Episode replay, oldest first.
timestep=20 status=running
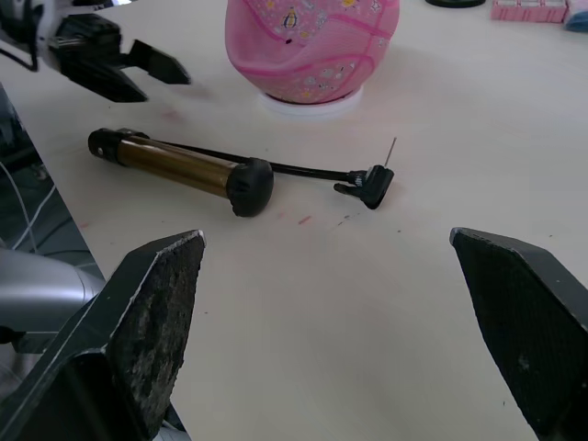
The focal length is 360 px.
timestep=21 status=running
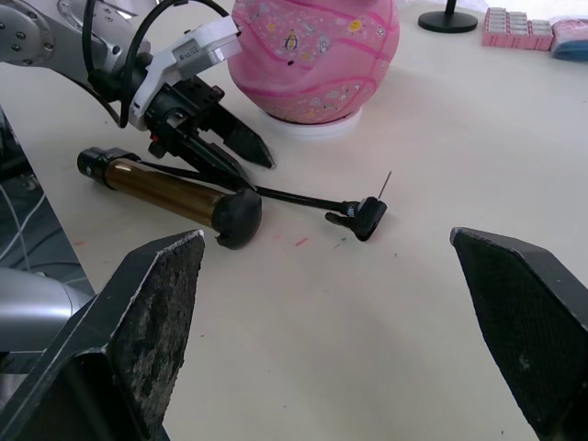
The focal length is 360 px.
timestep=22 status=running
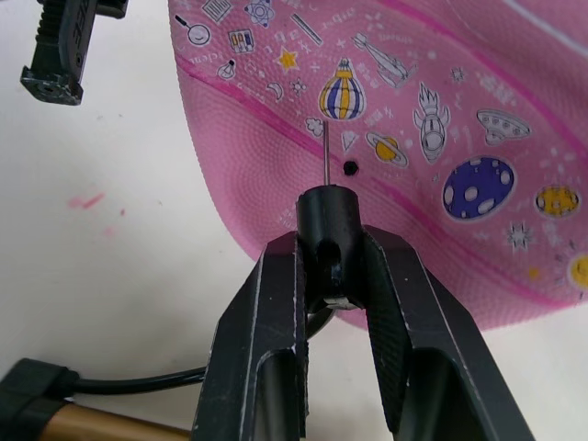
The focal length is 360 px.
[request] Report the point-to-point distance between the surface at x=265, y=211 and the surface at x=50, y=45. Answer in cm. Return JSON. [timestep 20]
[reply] {"result_cm": 23.8}
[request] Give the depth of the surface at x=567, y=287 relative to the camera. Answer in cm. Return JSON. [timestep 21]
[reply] {"result_cm": 6.5}
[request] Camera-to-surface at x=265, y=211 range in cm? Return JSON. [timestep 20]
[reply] {"result_cm": 29.1}
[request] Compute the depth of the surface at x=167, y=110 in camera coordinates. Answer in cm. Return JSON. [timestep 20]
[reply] {"result_cm": 41.6}
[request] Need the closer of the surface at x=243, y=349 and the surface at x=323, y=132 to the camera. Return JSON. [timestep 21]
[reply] {"result": "surface at x=243, y=349"}
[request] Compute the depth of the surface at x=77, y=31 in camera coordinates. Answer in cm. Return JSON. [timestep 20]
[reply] {"result_cm": 31.6}
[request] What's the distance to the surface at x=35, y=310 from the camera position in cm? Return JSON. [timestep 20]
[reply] {"result_cm": 40.0}
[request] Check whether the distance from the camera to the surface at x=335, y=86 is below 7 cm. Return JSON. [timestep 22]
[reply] {"result": false}
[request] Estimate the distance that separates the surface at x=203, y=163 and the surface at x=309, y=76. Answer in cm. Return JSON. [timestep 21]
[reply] {"result_cm": 11.8}
